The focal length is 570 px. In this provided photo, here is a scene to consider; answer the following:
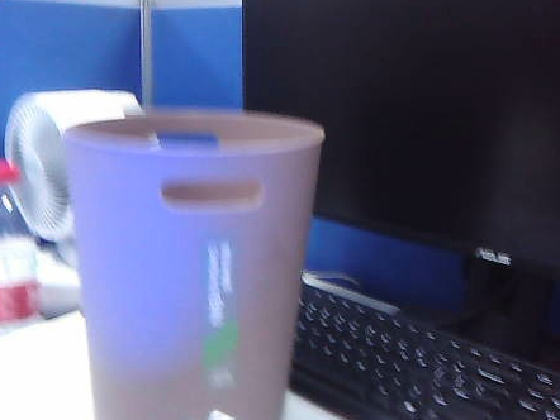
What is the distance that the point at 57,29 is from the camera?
2.853ft

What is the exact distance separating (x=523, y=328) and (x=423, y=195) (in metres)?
0.161

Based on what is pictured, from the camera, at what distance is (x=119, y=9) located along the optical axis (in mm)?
946

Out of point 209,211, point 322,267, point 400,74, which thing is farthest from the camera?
point 322,267

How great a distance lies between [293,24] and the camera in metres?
0.615

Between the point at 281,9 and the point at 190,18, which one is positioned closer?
the point at 281,9

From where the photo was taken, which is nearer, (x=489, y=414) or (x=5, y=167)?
(x=489, y=414)

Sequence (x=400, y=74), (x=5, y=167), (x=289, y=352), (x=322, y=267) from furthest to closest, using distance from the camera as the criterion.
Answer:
(x=322, y=267), (x=5, y=167), (x=400, y=74), (x=289, y=352)

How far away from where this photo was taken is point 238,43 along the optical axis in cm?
84.7

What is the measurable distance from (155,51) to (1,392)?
0.639 metres

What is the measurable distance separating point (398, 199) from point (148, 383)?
30.1 cm

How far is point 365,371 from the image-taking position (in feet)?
1.776

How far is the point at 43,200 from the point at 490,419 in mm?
598

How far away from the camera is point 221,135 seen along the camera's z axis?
539mm

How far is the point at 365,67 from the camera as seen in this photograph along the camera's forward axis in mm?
572

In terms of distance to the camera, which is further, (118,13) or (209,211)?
(118,13)

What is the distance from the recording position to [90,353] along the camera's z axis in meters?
0.446

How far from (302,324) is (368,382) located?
0.357 ft

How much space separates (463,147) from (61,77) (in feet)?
2.103

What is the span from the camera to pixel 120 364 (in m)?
0.413

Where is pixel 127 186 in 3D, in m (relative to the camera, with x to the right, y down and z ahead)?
(-0.096, -0.015, 0.359)

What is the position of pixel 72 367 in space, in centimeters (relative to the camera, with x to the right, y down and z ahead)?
(-20.6, 15.7, 56.8)

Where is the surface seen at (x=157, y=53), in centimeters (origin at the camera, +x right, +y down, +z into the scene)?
(-20.9, -26.7, 97.6)
